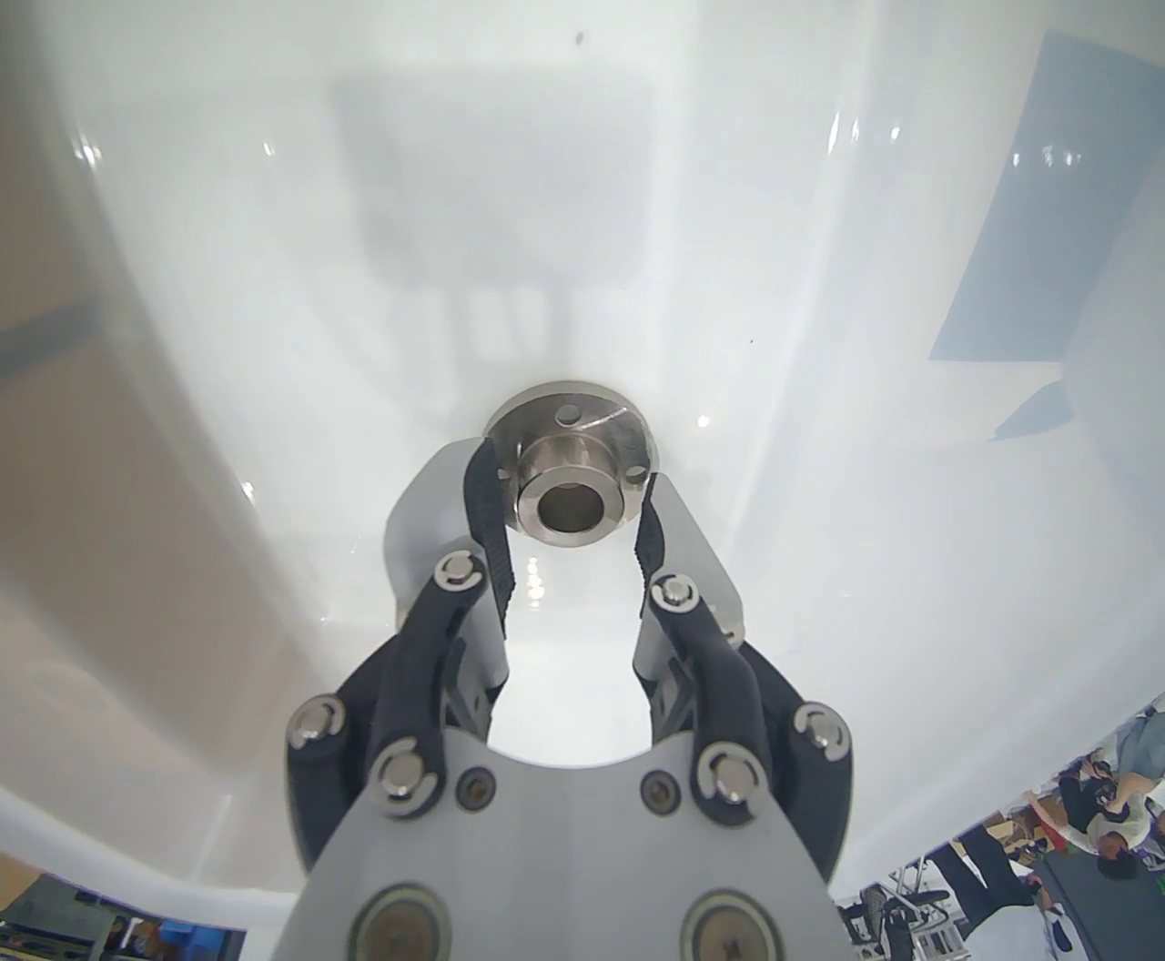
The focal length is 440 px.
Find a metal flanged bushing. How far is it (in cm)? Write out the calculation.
Location: (576, 449)
Edge pixels: (556, 383), (594, 542)
Size in the image = sqrt((594 - 556)^2 + (542 - 383)^2) = 163 px
Physical size ≈ 5.0 cm
Distance from the camera = focal length * physical size / size in the image = 440 * 5.0 / 163 = 13.5 cm
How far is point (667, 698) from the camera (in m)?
0.084
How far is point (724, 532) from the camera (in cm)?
16.1
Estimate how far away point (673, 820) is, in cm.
5.6
